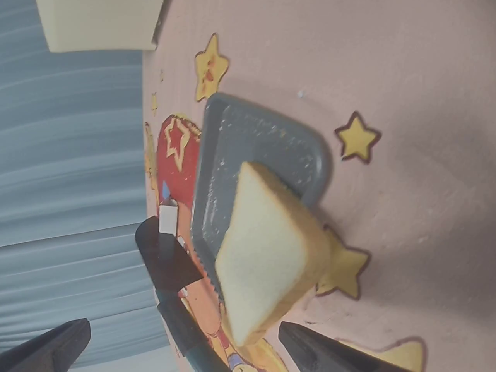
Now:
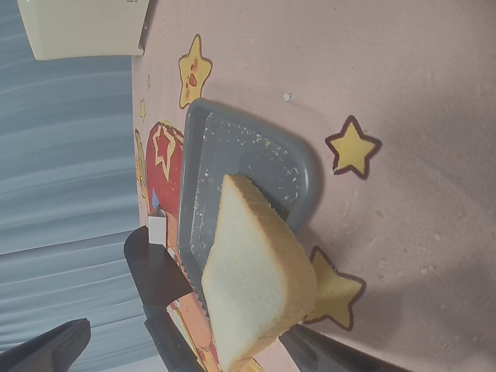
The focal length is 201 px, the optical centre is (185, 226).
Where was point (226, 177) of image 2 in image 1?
[244, 164]
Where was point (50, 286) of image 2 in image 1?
[55, 278]
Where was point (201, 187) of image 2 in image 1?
[216, 175]
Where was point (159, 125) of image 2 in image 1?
[173, 118]
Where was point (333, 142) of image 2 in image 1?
[341, 133]
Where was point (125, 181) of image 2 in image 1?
[130, 175]
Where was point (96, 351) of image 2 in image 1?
[99, 343]
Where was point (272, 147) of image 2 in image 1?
[287, 137]
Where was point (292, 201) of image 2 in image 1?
[305, 184]
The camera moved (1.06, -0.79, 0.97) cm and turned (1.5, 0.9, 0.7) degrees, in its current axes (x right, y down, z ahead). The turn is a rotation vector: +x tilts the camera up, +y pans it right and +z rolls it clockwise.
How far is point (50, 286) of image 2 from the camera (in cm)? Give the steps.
Same point in image 1: (55, 278)
Lens distortion: too large to triangulate
Depth by eye ≈ 123.1 cm
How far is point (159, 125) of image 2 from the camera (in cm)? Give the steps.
Same point in image 1: (173, 118)
Lens distortion: too large to triangulate
Depth by eye ≈ 23.7 cm
